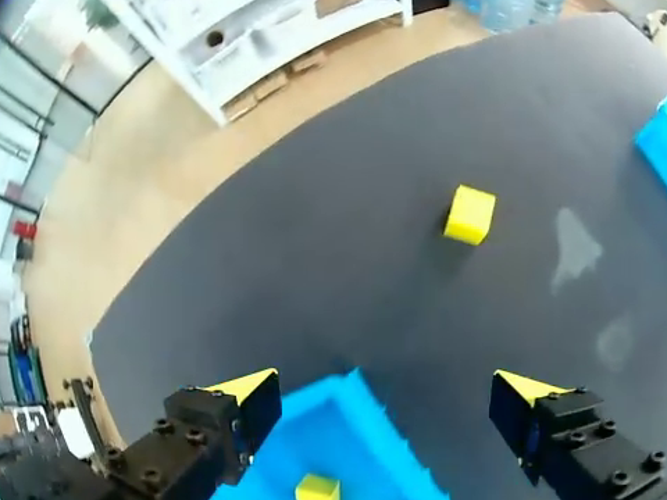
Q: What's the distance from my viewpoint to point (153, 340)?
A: 27.8 centimetres
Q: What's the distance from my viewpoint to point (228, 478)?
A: 6.0 centimetres
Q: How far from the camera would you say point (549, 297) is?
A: 18.8 centimetres
